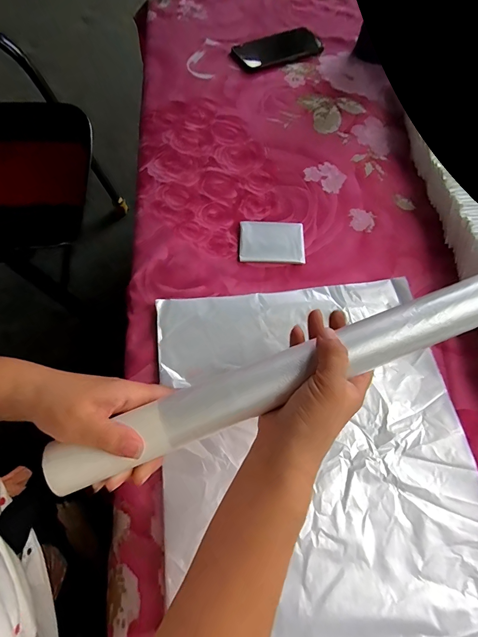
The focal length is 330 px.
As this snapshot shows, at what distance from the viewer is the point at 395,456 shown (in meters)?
0.335

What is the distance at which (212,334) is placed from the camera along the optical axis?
377 millimetres

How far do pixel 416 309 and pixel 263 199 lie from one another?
28.6cm

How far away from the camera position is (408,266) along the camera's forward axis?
0.433 meters

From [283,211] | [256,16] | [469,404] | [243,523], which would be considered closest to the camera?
[243,523]

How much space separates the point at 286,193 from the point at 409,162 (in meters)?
0.201

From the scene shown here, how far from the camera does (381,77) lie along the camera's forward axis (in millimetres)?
559

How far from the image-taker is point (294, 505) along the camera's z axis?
0.218m

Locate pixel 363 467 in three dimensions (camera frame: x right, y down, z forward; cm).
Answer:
(12.5, 14.9, 33.2)

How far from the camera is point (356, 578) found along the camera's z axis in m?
0.294

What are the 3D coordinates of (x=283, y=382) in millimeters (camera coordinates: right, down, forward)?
(34, 49, 255)

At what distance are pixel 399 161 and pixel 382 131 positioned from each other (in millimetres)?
63

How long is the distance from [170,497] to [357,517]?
179 millimetres

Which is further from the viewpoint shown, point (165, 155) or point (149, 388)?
point (165, 155)

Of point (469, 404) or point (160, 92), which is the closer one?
point (469, 404)

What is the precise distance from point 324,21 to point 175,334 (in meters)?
0.684

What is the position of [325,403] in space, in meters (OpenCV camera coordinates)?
(0.060, 0.059, 0.229)

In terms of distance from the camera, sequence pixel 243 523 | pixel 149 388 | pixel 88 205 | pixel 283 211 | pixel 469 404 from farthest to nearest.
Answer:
pixel 88 205 > pixel 283 211 > pixel 469 404 > pixel 149 388 > pixel 243 523

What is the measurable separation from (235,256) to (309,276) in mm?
98

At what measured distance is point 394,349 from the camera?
26.6cm

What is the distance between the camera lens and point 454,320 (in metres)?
0.266

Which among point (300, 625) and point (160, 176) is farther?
point (160, 176)

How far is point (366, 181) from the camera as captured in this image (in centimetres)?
49.1
